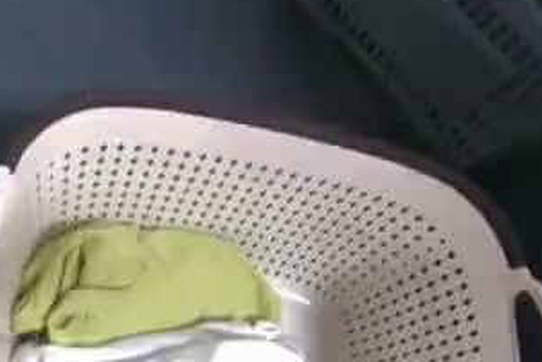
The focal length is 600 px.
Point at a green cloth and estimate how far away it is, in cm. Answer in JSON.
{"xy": [143, 278], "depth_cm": 46.1}
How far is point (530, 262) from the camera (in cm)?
69.4
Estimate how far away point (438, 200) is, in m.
0.448
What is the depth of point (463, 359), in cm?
45.3
